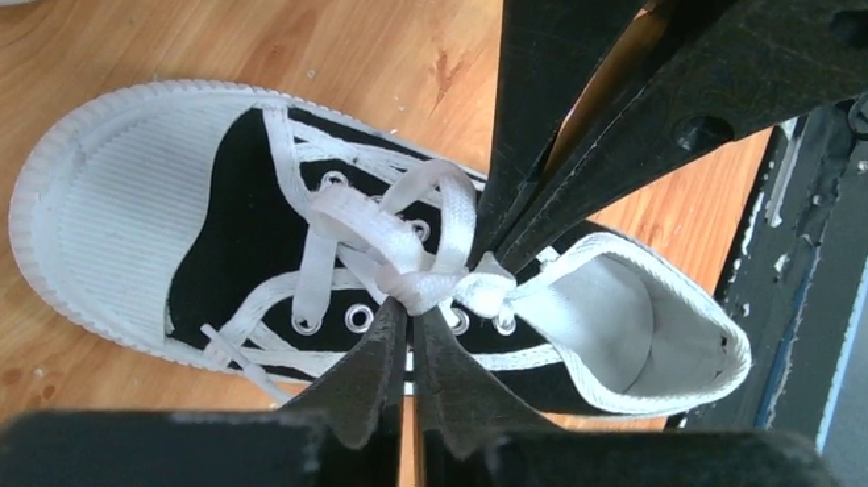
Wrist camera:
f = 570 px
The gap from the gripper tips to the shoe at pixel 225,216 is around 64 mm.
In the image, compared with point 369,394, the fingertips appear higher.
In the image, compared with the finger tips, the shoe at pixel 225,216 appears higher.
